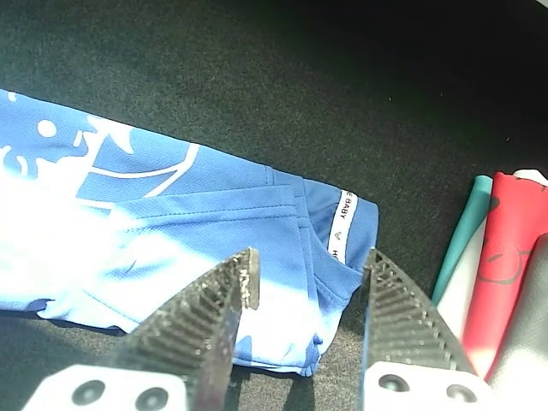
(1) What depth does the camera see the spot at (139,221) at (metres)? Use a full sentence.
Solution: Along the camera's viewing axis, the spot at (139,221) is 0.250 m out.
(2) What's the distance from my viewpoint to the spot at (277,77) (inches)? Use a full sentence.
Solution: The spot at (277,77) appears at a camera distance of 10.6 in.
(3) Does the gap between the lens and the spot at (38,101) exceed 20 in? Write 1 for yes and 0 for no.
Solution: 0
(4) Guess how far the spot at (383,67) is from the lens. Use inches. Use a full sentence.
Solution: The spot at (383,67) has a depth from the camera of 10.9 in.
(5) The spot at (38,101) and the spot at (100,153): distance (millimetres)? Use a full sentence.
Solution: The distance of the spot at (38,101) from the spot at (100,153) is about 51 mm.
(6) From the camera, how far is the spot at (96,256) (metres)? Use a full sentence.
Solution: The spot at (96,256) sits 0.247 m from the camera.
